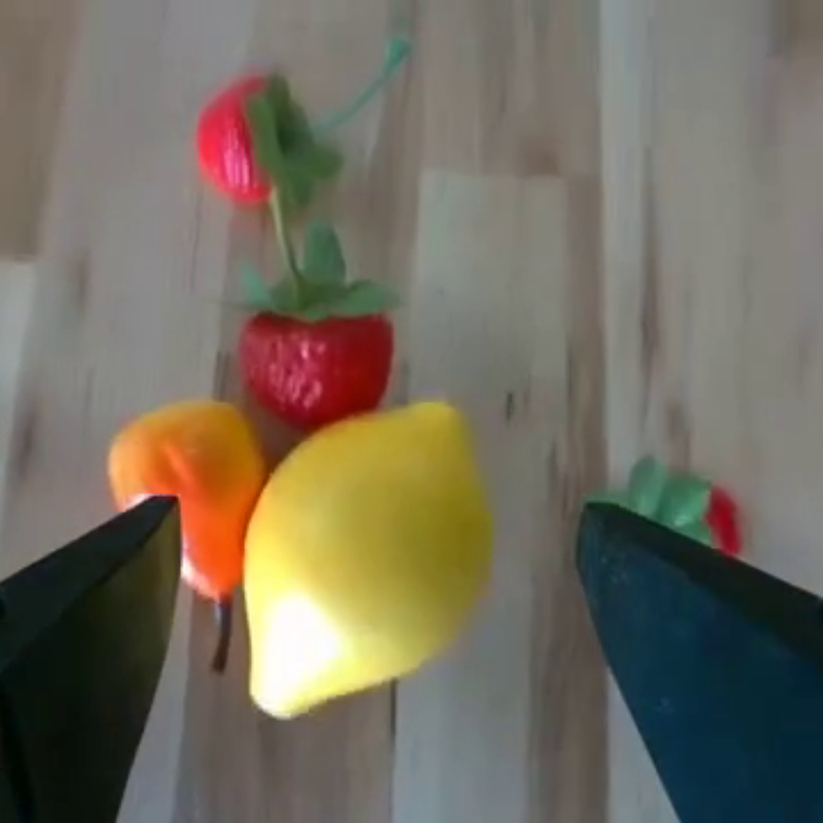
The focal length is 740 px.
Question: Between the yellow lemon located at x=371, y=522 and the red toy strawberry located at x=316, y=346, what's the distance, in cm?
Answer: 3.6 cm

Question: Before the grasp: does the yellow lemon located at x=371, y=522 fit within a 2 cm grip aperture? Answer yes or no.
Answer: No

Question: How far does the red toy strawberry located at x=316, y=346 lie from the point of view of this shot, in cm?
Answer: 14.0 cm

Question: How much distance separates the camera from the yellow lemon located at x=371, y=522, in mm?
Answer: 124 mm

